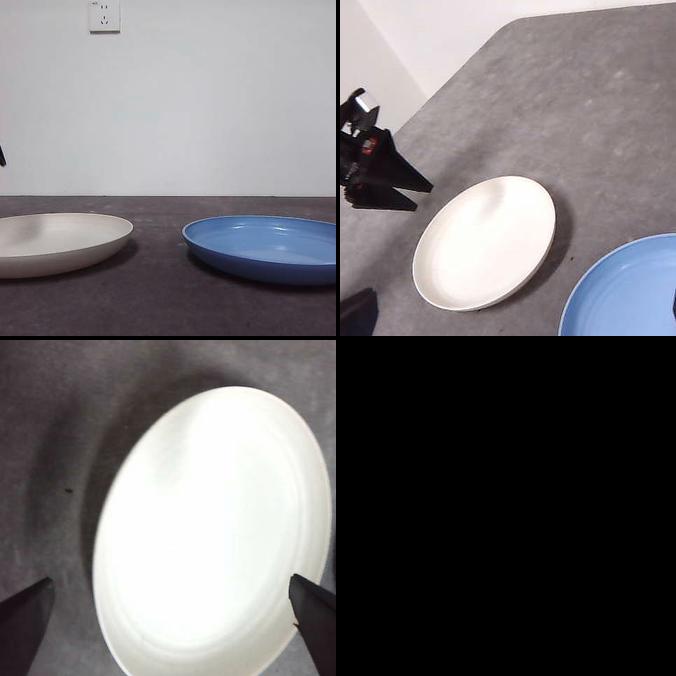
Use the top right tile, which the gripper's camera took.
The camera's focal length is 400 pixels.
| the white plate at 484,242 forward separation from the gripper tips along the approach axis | 14.4 inches |
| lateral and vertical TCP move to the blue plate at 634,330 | right 3.9 inches, down 6.6 inches |
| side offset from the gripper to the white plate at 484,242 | left 2.1 inches |
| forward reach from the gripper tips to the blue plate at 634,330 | 7.7 inches |
